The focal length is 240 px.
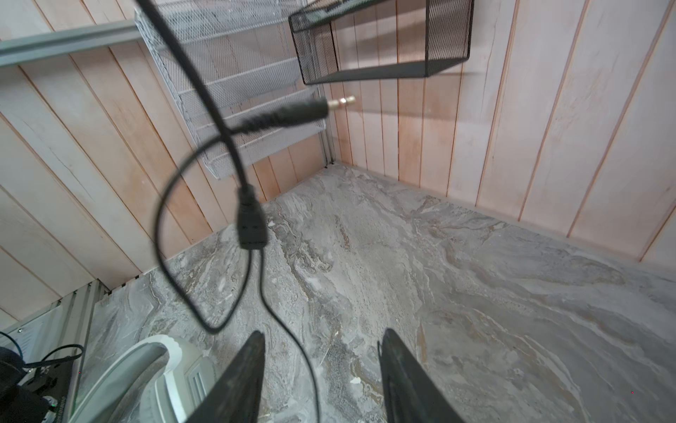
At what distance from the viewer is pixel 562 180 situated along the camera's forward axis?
14.84 inches

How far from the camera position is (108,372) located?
1.033 feet

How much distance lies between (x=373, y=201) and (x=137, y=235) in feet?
1.98

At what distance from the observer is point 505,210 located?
0.46 m

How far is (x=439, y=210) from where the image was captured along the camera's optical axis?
49.4 cm

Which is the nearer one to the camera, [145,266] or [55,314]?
[55,314]

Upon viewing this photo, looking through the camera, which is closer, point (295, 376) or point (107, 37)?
point (295, 376)

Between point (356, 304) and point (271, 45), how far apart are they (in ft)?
2.09

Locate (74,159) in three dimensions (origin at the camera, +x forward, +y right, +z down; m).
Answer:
(0.503, -0.524, -0.094)

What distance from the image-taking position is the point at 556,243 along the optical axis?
372 mm

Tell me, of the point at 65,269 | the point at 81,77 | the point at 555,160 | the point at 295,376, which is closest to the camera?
the point at 295,376

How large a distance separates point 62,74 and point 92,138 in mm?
115

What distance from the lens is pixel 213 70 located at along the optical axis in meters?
0.58

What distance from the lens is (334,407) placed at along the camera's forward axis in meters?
0.27

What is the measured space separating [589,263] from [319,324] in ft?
1.30

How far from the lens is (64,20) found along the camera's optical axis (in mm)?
439

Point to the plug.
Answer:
[340, 102]

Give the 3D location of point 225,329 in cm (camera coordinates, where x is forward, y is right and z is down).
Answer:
(38.9, -15.7, 18.9)
